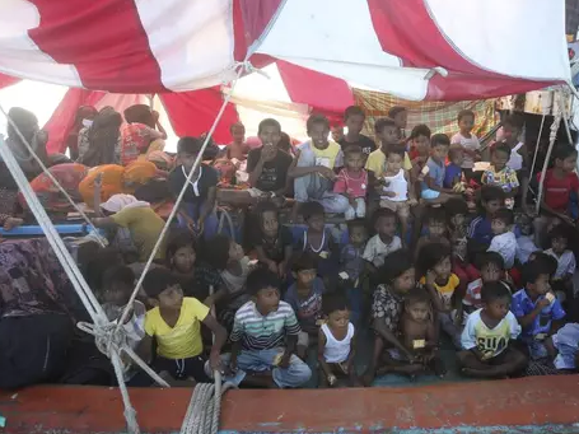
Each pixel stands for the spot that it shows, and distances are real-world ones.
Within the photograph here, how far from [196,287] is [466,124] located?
10.7ft

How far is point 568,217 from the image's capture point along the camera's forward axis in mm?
3902

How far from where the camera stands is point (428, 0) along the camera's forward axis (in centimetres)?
230

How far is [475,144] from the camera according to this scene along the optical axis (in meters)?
5.07

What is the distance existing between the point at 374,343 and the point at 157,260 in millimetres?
1432

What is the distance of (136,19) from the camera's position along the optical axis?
7.06ft

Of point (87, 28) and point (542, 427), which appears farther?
point (87, 28)

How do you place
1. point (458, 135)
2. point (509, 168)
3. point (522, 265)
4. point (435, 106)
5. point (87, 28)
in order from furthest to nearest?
point (435, 106)
point (458, 135)
point (509, 168)
point (522, 265)
point (87, 28)

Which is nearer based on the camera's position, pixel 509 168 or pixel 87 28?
pixel 87 28

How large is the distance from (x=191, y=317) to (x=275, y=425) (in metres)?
1.00

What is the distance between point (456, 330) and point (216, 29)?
2208 mm

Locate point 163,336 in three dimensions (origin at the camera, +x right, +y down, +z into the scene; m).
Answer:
(-0.64, 0.61, 2.63)

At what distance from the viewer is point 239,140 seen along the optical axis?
5.25 m

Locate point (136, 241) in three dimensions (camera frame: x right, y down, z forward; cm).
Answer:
(-96, 15, 327)

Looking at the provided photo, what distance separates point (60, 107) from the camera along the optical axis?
6.12m

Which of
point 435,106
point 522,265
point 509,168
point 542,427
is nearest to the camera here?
point 542,427

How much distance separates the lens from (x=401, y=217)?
369cm

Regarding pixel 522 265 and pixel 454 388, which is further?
pixel 522 265

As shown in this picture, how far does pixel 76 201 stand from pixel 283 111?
2.91 meters

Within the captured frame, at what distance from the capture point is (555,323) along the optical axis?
3.08m

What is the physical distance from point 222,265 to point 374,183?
51.2 inches

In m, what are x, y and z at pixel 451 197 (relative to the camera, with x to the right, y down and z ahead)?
(1.24, -0.15, 3.92)

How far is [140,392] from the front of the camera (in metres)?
1.98
